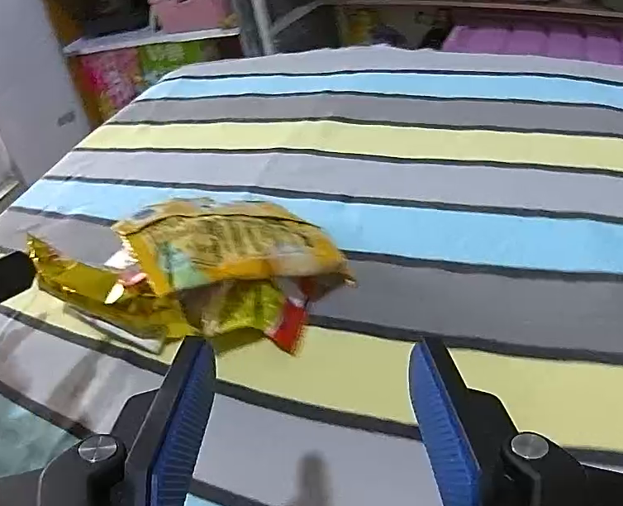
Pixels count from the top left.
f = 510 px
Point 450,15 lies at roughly 1140 mm from the camera.
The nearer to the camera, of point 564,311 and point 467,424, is point 467,424.
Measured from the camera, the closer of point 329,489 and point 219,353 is point 329,489.
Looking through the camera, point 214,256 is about 229 mm away.
